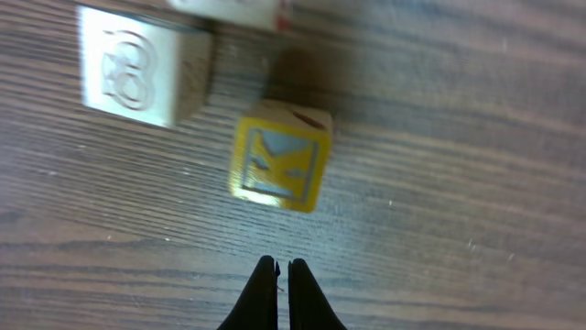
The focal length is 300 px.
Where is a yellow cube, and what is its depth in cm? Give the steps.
Location: (279, 159)
Opposite edges: (235, 145), (325, 164)
Size in pixels = √((325 − 235)² + (164 − 145)²) = 92 px
True size ≈ 3.0 cm
Distance = focal length × true size ÷ size in pixels = 300 × 3.0 ÷ 92 = 9.8 cm
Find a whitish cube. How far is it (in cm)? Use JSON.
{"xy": [138, 66], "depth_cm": 8.9}
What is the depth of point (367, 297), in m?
0.15
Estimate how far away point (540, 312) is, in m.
0.15
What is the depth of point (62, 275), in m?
0.17
